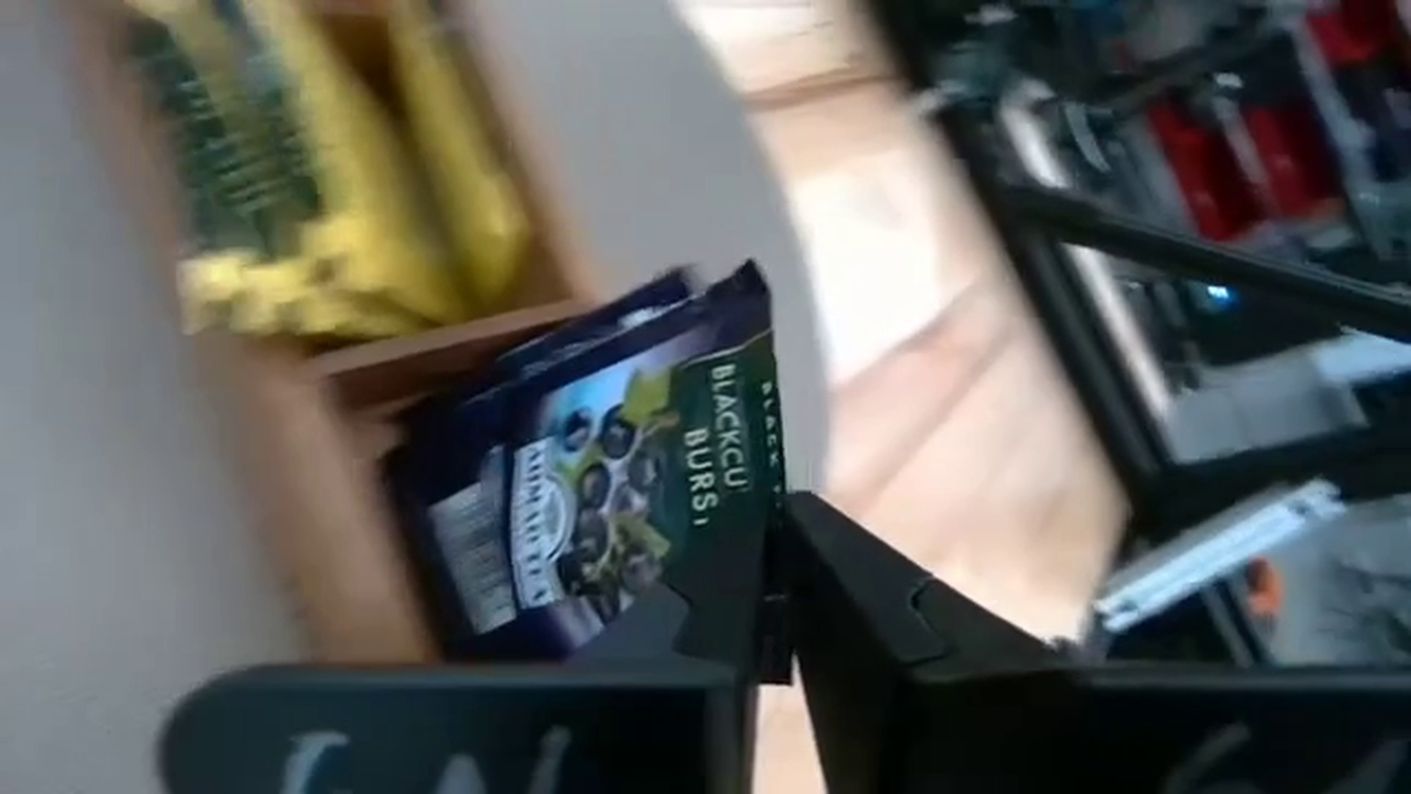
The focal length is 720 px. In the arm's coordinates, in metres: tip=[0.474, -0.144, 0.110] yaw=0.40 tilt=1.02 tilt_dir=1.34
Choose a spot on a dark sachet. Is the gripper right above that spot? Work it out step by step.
Dark sachet: pixel (565, 475)
Spot straight below the gripper: (599, 569)
Gap right in the image ≈ -0.009 m
Gap up in the image ≈ 0.018 m
Image right, in the arm's axes = (cos(yaw), sin(yaw)) = (cos(0.40), sin(0.40)) = (0.921, 0.389)
Image up, in the arm's axes = (-sin(yaw), cos(yaw)) = (-0.389, 0.921)
Move = gap right * image right + gap up * image up = -0.009 * (0.921, 0.389) + 0.018 * (-0.389, 0.921) = (-0.015, 0.013) m
New position = tip + move = (0.474, -0.144) + (-0.015, 0.013) = (0.459, -0.131) m
Length of the move = sqrt((-0.015)^2 + 0.013^2) = 0.01985 m
Lined up (within 0.02 m)? 0.01985 < 0.02, so yes
